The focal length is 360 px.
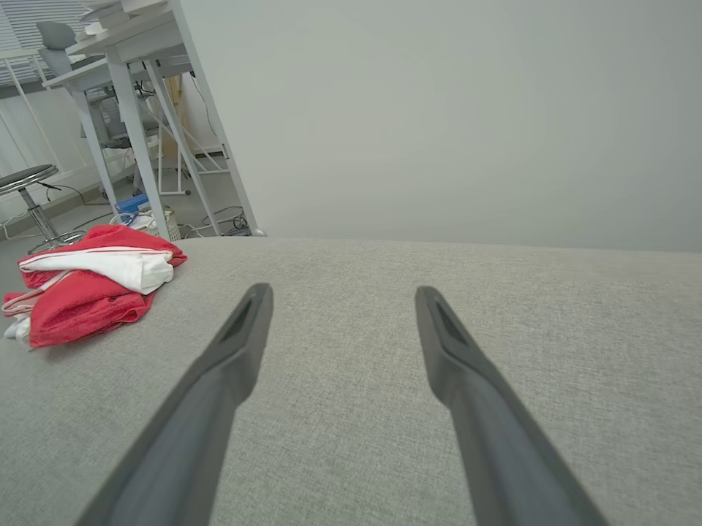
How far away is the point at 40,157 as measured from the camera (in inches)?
94.66

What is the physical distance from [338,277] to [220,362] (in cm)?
29.8

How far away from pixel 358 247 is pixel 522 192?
0.300 m

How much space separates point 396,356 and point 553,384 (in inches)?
3.89

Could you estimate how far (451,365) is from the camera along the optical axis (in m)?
0.083

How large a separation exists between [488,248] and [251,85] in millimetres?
543

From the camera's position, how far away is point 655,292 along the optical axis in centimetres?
28.2

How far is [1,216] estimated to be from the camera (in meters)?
2.265

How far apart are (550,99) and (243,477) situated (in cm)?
55.5

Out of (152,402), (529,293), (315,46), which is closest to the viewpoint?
(152,402)

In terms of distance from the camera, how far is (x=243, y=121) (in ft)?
2.372

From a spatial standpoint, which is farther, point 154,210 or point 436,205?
point 154,210

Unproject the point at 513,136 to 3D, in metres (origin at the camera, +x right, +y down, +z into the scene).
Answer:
(0.236, -0.184, 0.531)

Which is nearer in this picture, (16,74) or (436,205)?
(436,205)

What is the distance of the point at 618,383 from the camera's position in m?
0.216

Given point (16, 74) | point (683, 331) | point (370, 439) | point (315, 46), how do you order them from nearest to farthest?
point (370, 439) → point (683, 331) → point (315, 46) → point (16, 74)

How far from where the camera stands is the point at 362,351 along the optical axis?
0.274 meters

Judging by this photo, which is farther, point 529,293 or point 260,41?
point 260,41

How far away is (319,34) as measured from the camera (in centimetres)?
56.3

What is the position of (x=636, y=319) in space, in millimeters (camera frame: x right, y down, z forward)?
(201, 40, 259)

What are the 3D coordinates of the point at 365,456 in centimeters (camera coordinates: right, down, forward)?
(0.8, 11.1, 20.4)

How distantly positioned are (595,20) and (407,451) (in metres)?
0.521

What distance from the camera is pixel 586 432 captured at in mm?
195
